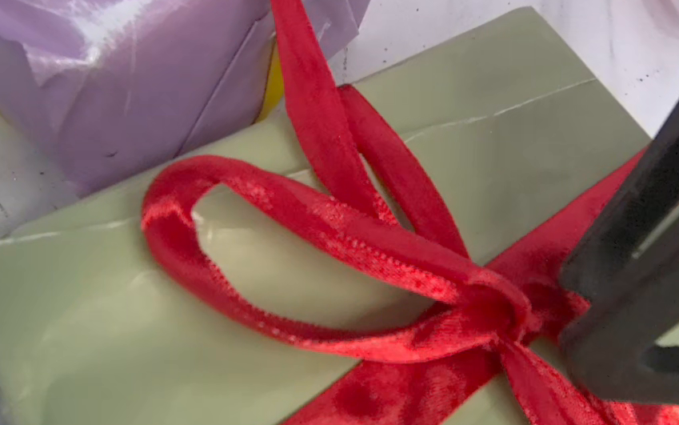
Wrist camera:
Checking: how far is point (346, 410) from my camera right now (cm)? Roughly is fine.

Its depth is about 10 centimetres.

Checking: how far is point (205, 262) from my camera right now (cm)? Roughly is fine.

Its depth is about 11 centimetres.

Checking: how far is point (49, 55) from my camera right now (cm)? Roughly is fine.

Its depth is about 11 centimetres.

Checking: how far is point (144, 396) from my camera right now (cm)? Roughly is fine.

Its depth is about 10 centimetres.

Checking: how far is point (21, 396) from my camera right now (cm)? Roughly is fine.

Its depth is about 10 centimetres.

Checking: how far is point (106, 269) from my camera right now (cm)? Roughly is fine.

Its depth is about 11 centimetres.

